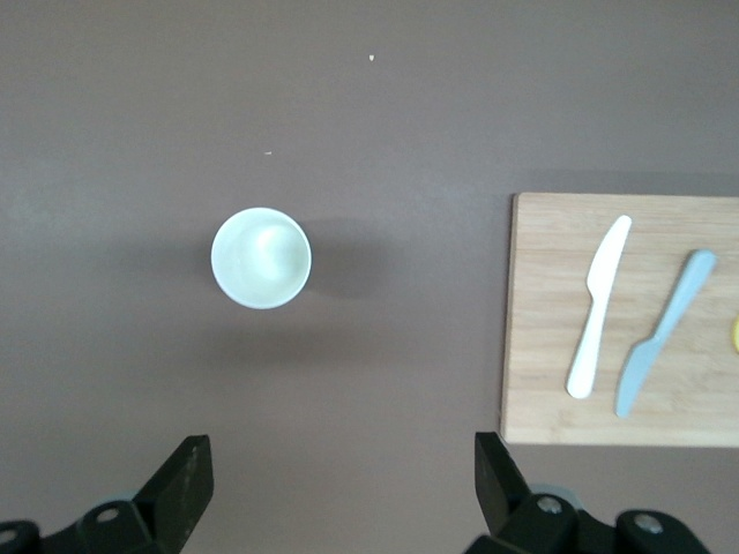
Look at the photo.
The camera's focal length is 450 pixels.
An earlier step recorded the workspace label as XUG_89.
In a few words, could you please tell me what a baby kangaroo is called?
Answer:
A joey
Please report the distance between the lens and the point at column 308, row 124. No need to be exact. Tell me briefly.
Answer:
Looks like 408 millimetres.
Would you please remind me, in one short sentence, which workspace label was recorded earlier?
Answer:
The recorded workspace label was XUG_89.
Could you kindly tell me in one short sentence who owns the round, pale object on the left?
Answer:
I'm sorry, but I can't tell who owns it from the photo.
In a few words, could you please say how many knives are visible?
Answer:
Two knives
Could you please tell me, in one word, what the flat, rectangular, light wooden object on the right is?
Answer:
Board
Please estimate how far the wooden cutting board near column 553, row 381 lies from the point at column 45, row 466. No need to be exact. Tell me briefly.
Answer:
Just about 500 millimetres.
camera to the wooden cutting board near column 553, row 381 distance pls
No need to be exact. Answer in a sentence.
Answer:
Its depth is about 421 millimetres.
